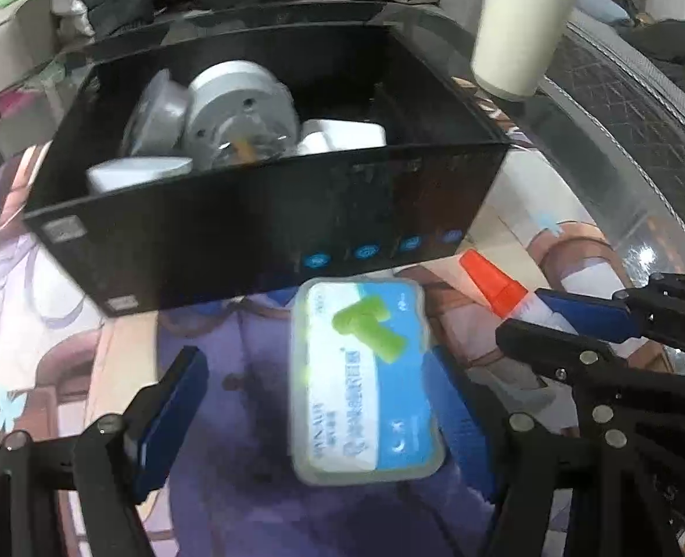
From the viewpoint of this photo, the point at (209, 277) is 135 millimeters away.
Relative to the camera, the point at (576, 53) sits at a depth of 660 millimeters.
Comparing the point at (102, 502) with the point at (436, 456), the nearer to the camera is the point at (102, 502).
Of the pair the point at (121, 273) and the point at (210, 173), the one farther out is the point at (121, 273).
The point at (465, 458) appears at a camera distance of 79 millimeters.
